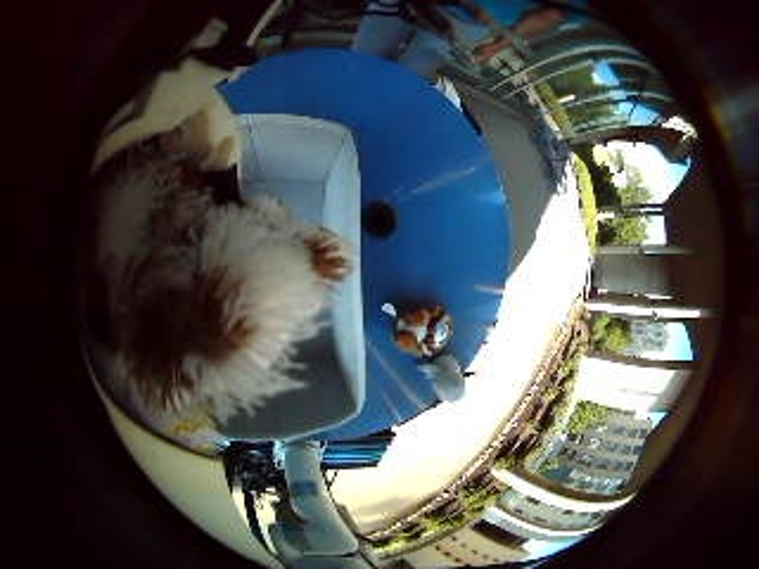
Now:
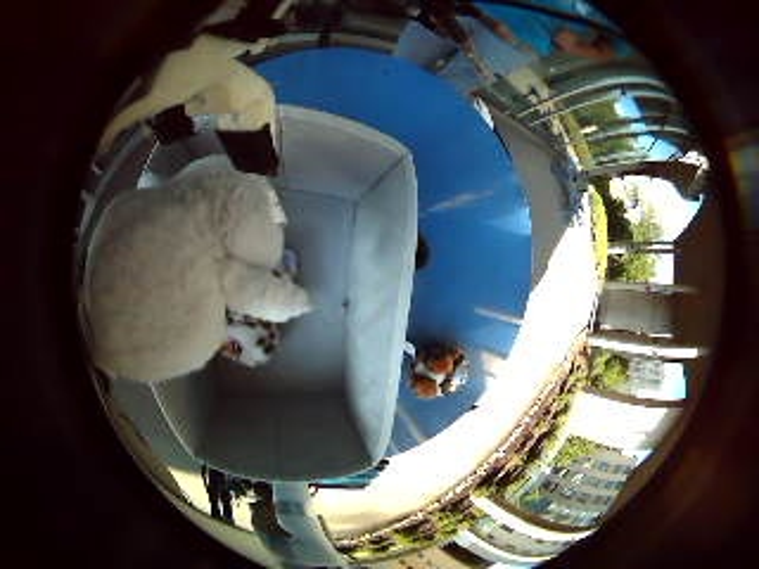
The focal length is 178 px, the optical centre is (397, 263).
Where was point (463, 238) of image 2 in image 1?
[430, 206]
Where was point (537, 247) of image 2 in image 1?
[520, 217]
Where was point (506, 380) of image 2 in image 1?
[507, 349]
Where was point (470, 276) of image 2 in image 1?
[442, 240]
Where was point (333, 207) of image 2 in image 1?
[304, 190]
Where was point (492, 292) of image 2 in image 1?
[467, 255]
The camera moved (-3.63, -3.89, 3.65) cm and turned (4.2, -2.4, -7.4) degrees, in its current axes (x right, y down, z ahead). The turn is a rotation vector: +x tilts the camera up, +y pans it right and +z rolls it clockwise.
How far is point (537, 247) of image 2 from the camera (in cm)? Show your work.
Match in image 1: (520, 217)
Lens distortion: too large to triangulate
Depth ≈ 211.8 cm
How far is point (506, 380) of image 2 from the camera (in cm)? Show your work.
Match in image 1: (507, 349)
Lens distortion: too large to triangulate
Depth ≈ 189.4 cm
